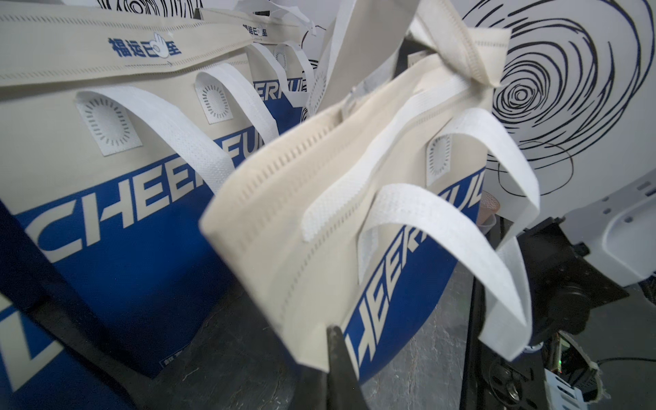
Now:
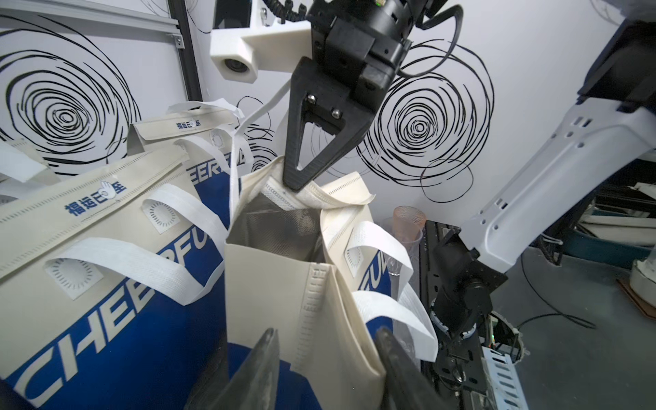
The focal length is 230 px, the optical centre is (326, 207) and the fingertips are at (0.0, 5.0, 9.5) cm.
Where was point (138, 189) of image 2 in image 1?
[194, 59]
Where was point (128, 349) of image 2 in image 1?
[156, 237]
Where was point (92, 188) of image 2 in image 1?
[143, 35]
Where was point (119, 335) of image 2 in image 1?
[149, 218]
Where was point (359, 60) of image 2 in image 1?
out of view
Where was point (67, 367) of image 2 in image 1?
[88, 230]
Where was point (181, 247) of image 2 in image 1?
[229, 149]
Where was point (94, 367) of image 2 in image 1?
[118, 242]
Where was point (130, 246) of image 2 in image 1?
[175, 110]
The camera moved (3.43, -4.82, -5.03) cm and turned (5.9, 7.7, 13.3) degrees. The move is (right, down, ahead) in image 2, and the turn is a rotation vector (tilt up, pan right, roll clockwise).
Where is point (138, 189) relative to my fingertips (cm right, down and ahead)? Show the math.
Same point in image 1: (194, 59)
Lens distortion: small, but non-square pixels can throw off triangulation
Depth by eye ≈ 22.3 cm
Right of the camera = (x − centre x) × depth / focal length = (138 − 326) × 22.3 / 230 = -18.2 cm
Down from the camera = (y − centre y) × depth / focal length = (189 − 207) × 22.3 / 230 = -1.7 cm
Offset = (right, down, depth) − fingertips = (-18.2, -1.7, 22.3) − (0.0, 5.0, 9.5) = (-18.2, -6.7, 12.8) cm
Between the fingers? no
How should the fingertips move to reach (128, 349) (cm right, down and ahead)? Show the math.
Same point in image 1: (156, 237)
Lens distortion: small, but non-square pixels can throw off triangulation
Depth by eye ≈ 19.7 cm
Right of the camera ≈ -17.0 cm
Down from the camera ≈ 11.5 cm
Offset = (right, down, depth) − fingertips = (-17.0, 11.5, 19.7) − (0.0, 5.0, 9.5) = (-17.0, 6.5, 10.2) cm
Between the fingers? no
